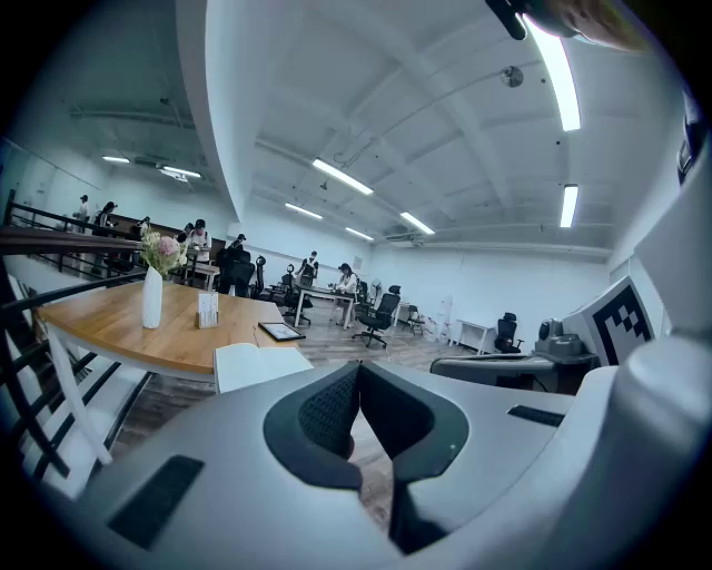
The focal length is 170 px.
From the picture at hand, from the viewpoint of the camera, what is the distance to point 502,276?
363.4cm

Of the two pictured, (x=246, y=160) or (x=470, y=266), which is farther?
(x=470, y=266)

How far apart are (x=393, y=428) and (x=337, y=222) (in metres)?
6.639

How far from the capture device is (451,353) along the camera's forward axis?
3431mm

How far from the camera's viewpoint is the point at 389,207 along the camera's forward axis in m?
4.569

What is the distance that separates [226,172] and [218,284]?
1764mm

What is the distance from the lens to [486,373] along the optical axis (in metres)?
0.100

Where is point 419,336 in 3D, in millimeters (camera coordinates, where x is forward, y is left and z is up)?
(4530, -1793, -1573)

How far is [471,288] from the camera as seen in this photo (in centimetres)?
422.4

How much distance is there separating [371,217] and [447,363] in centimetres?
628.7

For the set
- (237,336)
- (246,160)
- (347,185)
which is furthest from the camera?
(347,185)

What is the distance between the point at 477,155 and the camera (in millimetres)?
2278

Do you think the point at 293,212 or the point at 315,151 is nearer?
the point at 315,151

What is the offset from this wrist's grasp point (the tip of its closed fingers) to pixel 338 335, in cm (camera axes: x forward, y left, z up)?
(308.2, 37.3, -99.9)

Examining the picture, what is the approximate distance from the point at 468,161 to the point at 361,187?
223.1 centimetres

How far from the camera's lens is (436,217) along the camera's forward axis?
15.552 feet

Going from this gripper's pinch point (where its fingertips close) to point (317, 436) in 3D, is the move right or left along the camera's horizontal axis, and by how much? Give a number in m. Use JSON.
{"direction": "left", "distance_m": 0.027}

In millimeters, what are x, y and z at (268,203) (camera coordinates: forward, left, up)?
(5178, 3107, 2768)

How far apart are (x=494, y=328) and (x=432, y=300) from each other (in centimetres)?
200.3

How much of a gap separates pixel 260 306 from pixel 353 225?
5.784 metres

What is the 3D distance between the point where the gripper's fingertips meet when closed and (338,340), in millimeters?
3030

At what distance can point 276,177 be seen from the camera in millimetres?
4108

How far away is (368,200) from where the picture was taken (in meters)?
4.576

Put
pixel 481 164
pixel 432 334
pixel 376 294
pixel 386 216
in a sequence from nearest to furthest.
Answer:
pixel 481 164 → pixel 432 334 → pixel 386 216 → pixel 376 294

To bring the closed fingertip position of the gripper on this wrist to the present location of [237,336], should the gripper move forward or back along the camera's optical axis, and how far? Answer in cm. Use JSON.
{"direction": "forward", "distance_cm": 46.2}

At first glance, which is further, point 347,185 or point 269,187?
point 269,187

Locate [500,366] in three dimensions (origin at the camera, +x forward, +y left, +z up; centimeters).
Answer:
(9.5, -10.6, -6.3)
